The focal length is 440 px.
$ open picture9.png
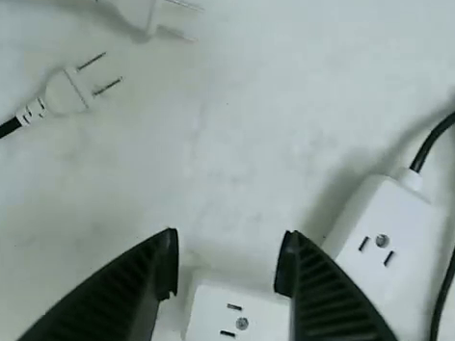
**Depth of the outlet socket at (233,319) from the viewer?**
188 mm

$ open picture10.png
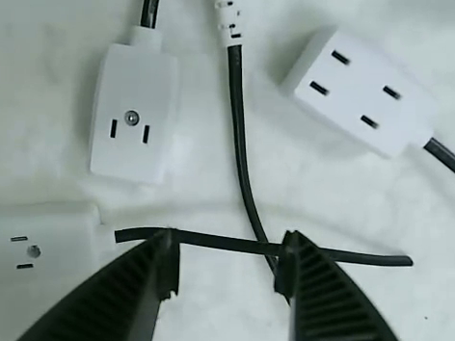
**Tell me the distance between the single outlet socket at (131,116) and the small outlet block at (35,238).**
63 mm

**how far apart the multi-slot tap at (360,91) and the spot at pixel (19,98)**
133 mm

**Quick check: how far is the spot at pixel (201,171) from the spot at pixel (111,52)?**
60 mm

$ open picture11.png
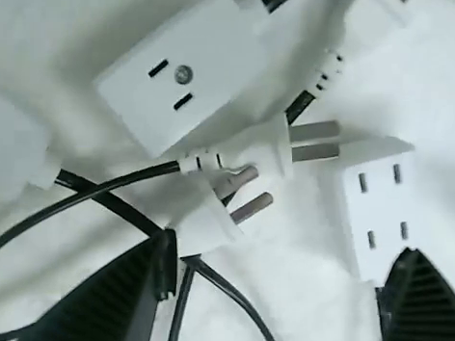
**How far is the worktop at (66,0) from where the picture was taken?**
137 mm

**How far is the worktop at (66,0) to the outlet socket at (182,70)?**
44 mm

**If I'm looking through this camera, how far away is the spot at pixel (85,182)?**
146 mm

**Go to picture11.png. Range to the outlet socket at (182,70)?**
132 mm

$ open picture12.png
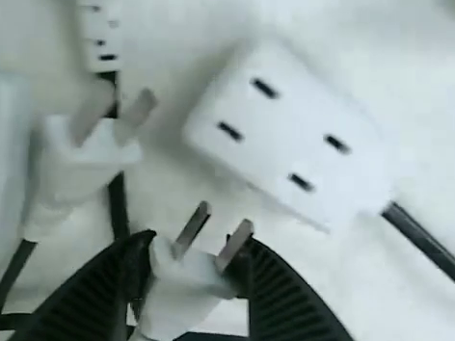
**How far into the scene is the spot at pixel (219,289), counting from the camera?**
110 mm

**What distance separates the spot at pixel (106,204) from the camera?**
127 mm

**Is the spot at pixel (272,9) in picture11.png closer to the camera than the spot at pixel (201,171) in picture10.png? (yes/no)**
yes

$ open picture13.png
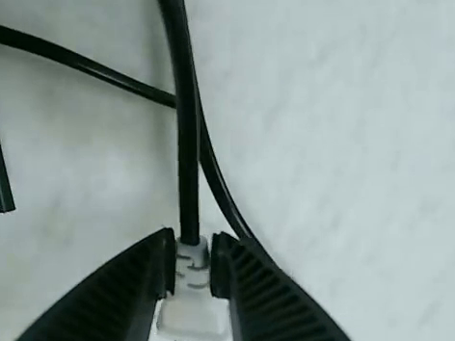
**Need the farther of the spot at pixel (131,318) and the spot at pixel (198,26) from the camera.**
the spot at pixel (198,26)

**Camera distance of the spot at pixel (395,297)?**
181 mm

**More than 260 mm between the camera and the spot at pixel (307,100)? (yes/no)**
no

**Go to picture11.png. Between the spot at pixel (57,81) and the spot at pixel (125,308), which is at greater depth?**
the spot at pixel (57,81)

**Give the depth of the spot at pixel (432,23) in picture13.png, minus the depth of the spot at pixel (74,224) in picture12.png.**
23 mm

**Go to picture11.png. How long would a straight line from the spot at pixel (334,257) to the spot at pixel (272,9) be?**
98 mm

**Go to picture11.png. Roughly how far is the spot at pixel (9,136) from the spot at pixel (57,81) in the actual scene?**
27 mm

